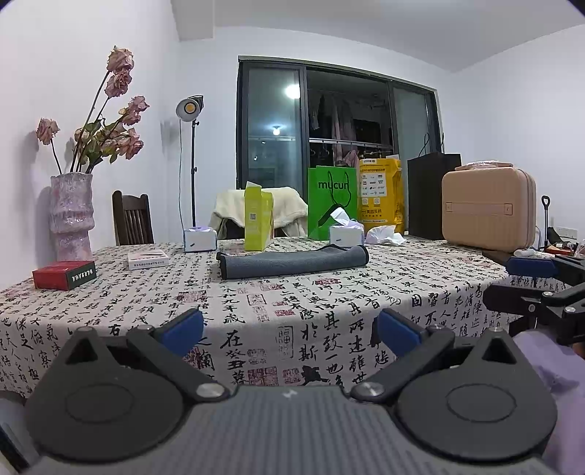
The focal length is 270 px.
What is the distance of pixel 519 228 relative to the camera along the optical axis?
0.513 m

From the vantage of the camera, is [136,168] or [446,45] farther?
[446,45]

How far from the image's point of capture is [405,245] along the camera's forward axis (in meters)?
0.785

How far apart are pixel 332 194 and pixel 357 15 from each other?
240.3 cm

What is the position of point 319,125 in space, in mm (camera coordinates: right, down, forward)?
(389, -1642, 3523)

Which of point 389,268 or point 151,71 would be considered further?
point 151,71

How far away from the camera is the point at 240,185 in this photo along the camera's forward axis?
2353 millimetres

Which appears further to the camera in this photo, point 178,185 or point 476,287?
point 178,185

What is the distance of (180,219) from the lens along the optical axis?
2016 millimetres

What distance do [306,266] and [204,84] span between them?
7.580 ft

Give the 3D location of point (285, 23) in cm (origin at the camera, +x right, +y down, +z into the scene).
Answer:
(-5.5, -220.9, 208.0)

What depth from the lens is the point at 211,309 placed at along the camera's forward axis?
32.2 centimetres

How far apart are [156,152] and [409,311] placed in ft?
6.149

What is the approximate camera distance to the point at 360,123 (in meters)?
3.562

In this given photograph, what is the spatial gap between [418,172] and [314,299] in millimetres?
859

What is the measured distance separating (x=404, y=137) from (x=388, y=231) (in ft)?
7.797

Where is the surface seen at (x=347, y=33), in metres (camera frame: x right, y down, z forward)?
(0.620, -2.283, 2.274)

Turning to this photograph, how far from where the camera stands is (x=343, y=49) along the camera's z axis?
2.331 m

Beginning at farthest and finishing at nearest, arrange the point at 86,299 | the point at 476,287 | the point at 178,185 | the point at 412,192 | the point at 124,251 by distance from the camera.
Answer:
1. the point at 178,185
2. the point at 412,192
3. the point at 124,251
4. the point at 476,287
5. the point at 86,299

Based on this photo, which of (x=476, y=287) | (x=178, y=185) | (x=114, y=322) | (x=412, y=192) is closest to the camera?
(x=114, y=322)

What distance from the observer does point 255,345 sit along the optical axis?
28.6cm

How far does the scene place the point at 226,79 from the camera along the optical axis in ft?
6.971

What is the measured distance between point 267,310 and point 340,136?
3.629 meters
